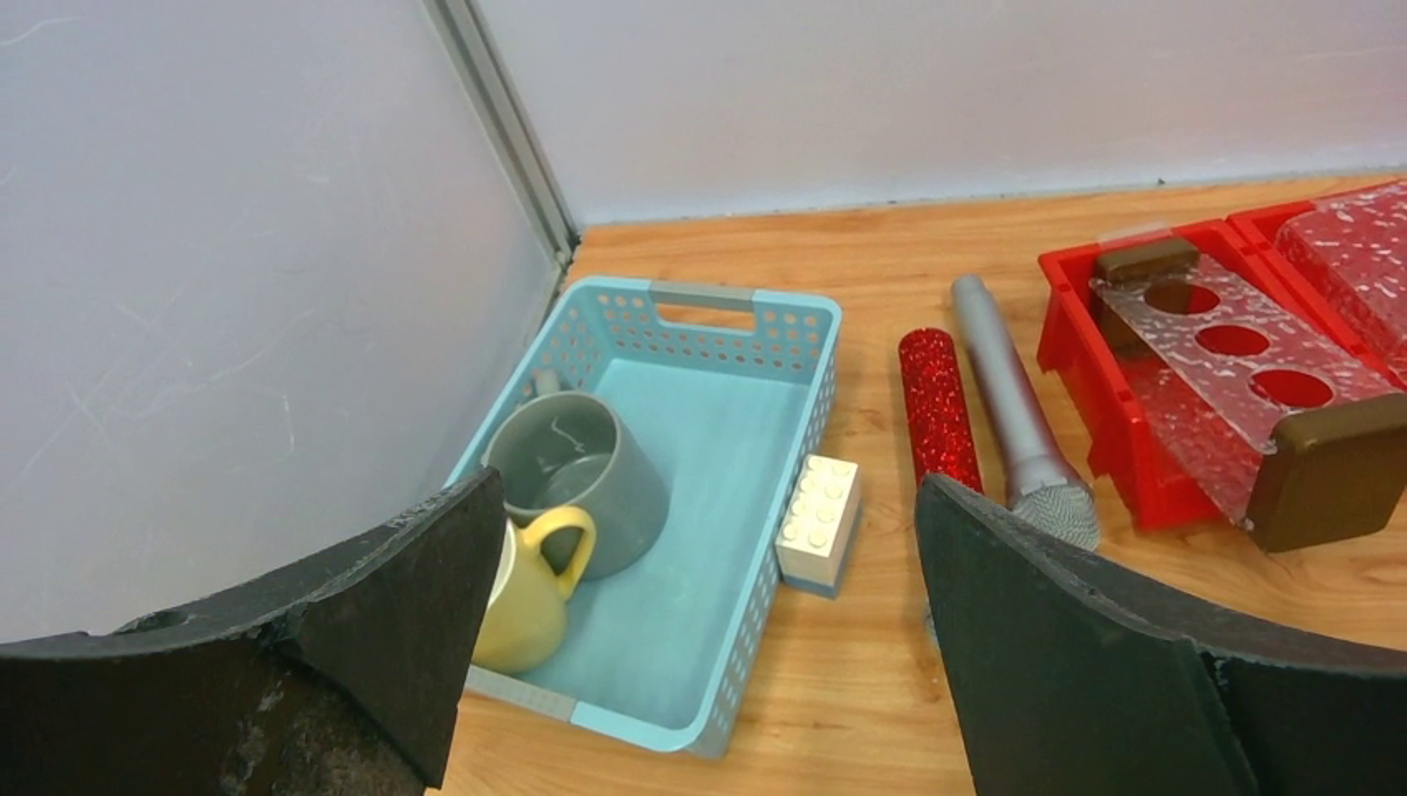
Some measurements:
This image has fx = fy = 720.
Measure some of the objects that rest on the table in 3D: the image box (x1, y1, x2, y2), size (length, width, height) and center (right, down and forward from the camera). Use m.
1. white toy brick: [775, 454, 861, 599], [0.066, 0.035, 0.063], [0.072, 0.080, 0.431] m

